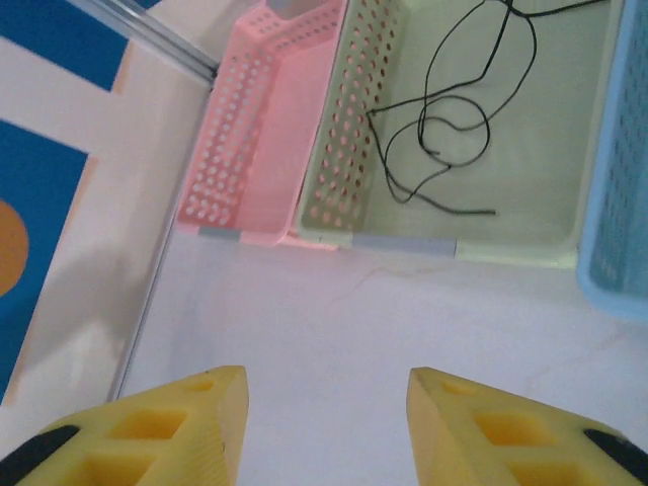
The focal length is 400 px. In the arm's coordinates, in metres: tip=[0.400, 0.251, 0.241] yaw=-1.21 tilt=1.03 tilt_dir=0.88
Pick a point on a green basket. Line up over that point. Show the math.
Green basket: at (339, 132)
Where the gripper would land: (547, 393)
Gap right in the picture ~ -0.118 m
Gap up in the picture ~ 0.224 m
Picture right, in the arm's axes = (cos(yaw), sin(yaw)) = (cos(-1.21), sin(-1.21)) = (0.353, -0.936)
Picture up, in the arm's axes = (-sin(yaw), cos(yaw)) = (0.936, 0.353)
Move = gap right * picture right + gap up * picture up = -0.118 * (0.353, -0.936) + 0.224 * (0.936, 0.353) = (0.168, 0.190) m
New position = tip + move = (0.400, 0.251) + (0.168, 0.190) = (0.568, 0.441) m
Length of the move = sqrt(0.168**2 + 0.190**2) = 0.254 m
Lined up before the move (within 0.02 m)? 0.254 >= 0.02, so no
